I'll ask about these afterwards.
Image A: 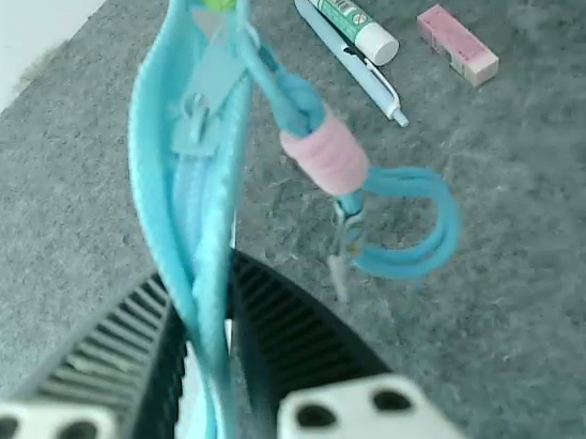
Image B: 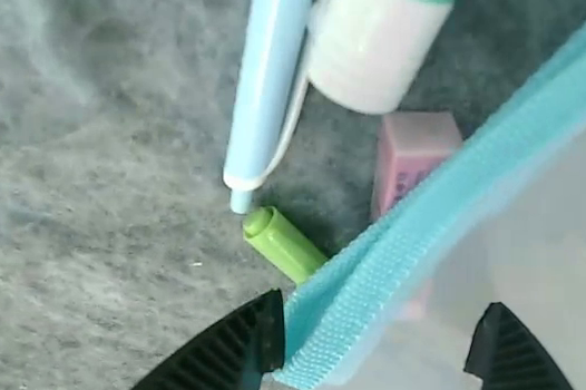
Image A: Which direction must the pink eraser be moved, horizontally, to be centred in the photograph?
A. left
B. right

A.

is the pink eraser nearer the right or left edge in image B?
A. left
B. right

B.

